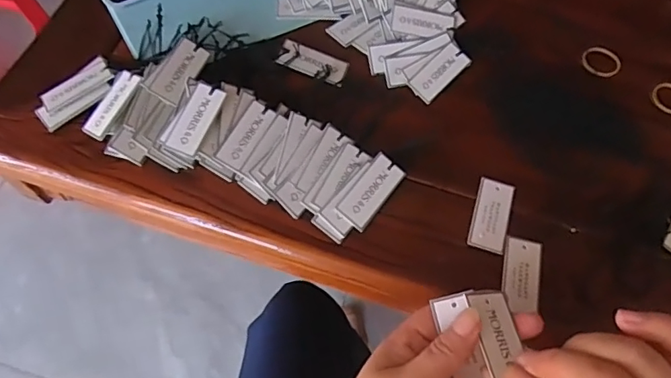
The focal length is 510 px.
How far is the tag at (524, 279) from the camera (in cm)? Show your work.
Edge pixels: (523, 239), (517, 313)
True size ≈ 5.3 cm
Size in pixels = √((523 − 517)² + (313 − 239)²) = 74 px
Depth = focal length × true size / size in pixels = 510 × 5.3 / 74 = 36.5 cm
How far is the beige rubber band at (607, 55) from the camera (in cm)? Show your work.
Edge pixels: (581, 62), (621, 62)
True size ≈ 3.6 cm
Size in pixels = 621 − 581 = 40 px
Depth = focal length × true size / size in pixels = 510 × 3.6 / 40 = 45.9 cm
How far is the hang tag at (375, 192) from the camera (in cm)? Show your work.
Edge pixels: (391, 161), (345, 219)
True size ≈ 5.5 cm
Size in pixels = √((391 − 345)² + (219 − 161)²) = 74 px
Depth = focal length × true size / size in pixels = 510 × 5.5 / 74 = 37.9 cm
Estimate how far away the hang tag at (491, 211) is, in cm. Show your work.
Edge pixels: (497, 180), (483, 250)
True size ≈ 5.3 cm
Size in pixels = √((497 − 483)² + (250 − 180)²) = 71 px
Depth = focal length × true size / size in pixels = 510 × 5.3 / 71 = 38.1 cm
